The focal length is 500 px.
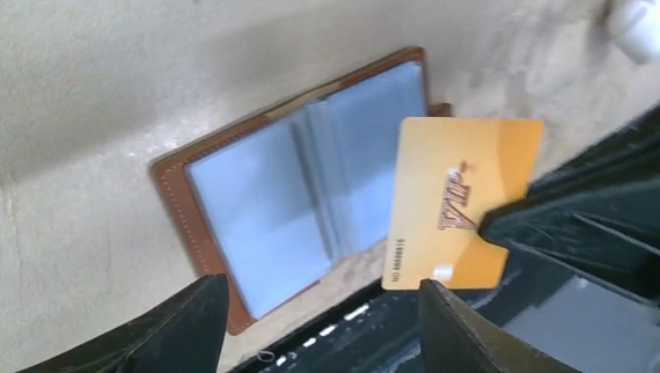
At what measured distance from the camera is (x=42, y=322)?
20.6 cm

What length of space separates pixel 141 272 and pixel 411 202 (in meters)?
0.12

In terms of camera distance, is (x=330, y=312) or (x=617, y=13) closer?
(x=330, y=312)

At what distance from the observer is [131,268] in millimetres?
222

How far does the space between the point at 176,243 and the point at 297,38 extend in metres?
0.11

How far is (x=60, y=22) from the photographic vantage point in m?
0.18

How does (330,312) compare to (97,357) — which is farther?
(330,312)

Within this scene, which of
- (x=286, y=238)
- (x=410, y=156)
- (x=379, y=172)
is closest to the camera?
(x=410, y=156)

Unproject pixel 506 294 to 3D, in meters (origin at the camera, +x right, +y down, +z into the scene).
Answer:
(0.151, 0.092, 0.415)

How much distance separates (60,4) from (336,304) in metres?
0.21

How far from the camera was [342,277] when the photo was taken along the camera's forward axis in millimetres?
303

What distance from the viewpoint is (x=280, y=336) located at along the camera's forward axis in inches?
11.33

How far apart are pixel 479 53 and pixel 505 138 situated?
151 mm

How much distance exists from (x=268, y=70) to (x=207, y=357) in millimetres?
146

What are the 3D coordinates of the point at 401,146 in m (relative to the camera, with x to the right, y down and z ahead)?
(0.026, -0.014, 0.179)

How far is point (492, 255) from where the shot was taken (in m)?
0.21

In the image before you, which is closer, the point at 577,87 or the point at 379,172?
the point at 379,172

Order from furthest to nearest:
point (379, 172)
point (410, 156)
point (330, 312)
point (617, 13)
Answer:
point (617, 13) > point (330, 312) > point (379, 172) > point (410, 156)

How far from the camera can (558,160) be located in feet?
1.36

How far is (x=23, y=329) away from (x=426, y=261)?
0.17 meters

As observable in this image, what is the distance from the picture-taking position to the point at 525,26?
0.33m

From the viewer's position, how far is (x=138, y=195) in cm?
21.4

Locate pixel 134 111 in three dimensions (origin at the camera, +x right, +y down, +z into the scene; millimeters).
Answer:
(-78, -30, 204)
